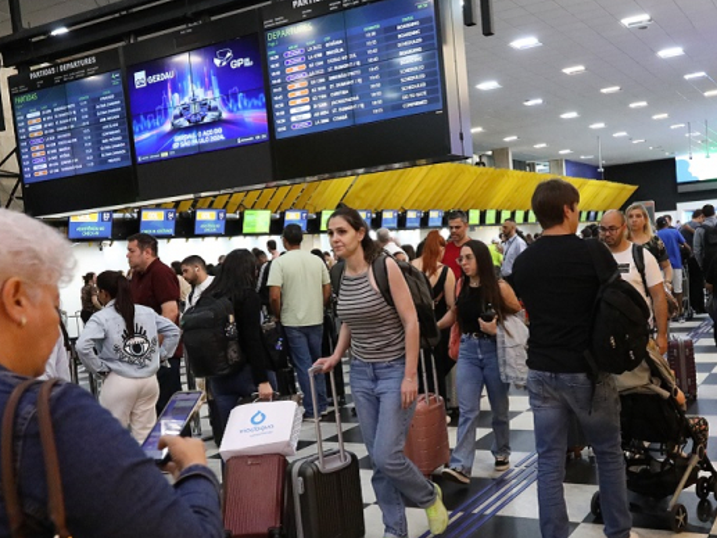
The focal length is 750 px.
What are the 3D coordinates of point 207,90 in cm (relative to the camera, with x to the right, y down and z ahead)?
(-98, -116, 505)

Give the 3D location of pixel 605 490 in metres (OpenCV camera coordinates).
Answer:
(1.10, 0.98, 3.26)

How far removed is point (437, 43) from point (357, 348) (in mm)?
1741

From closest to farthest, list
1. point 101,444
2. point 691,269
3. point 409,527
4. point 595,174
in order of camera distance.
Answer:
point 101,444
point 409,527
point 691,269
point 595,174

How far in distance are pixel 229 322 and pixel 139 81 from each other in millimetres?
1764

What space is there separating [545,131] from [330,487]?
20.2m

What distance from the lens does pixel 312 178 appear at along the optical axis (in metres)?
4.72

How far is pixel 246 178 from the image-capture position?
4.96m

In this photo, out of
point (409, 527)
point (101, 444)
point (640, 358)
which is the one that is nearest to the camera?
point (101, 444)

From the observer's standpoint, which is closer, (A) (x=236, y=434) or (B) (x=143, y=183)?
(A) (x=236, y=434)

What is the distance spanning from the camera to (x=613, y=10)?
1074 cm

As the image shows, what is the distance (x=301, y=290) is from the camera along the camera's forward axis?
22.1ft

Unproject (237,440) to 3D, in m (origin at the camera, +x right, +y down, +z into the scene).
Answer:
(-0.62, 0.89, 3.99)

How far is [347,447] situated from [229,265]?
5.41 feet

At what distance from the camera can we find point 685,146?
2875cm

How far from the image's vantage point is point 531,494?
429cm

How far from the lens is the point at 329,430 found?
253 inches

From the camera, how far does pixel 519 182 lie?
72.2 ft

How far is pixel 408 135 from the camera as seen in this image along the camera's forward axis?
167 inches

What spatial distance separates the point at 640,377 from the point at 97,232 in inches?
391

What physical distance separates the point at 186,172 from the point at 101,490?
428 centimetres

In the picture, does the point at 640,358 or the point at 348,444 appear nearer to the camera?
the point at 640,358

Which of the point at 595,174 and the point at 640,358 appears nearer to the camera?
the point at 640,358
